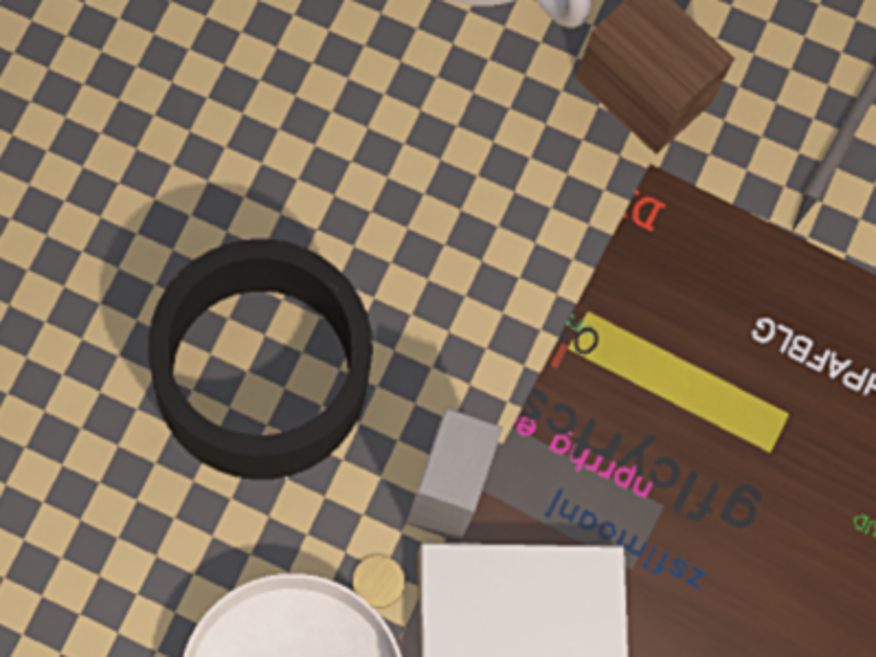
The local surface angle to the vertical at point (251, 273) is 0 deg.
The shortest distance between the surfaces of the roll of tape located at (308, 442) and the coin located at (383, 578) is 46 millimeters.
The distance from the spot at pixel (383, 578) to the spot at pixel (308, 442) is 74 millimeters.
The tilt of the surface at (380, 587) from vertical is 90 deg.
